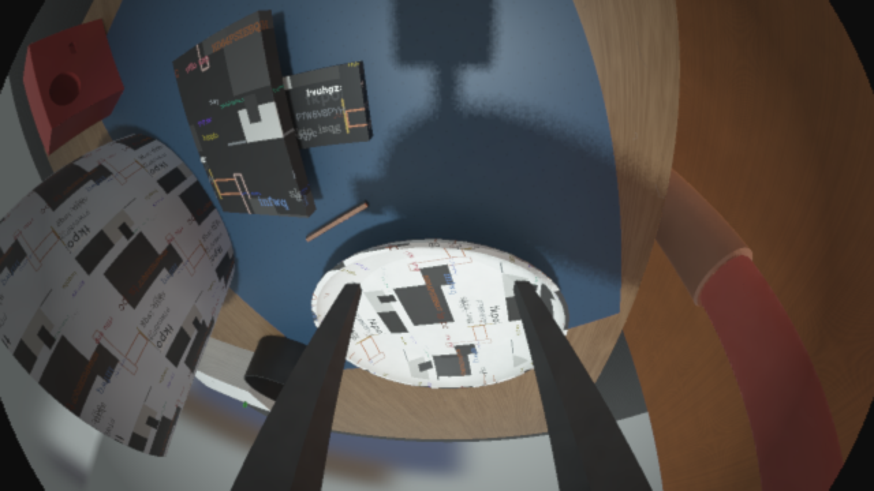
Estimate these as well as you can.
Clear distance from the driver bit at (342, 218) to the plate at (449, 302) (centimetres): 2.6
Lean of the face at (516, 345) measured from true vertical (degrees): 58
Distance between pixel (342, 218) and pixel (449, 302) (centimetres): 11.6
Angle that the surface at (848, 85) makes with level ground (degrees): 90
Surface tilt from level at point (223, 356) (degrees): 90
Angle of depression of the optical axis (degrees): 50
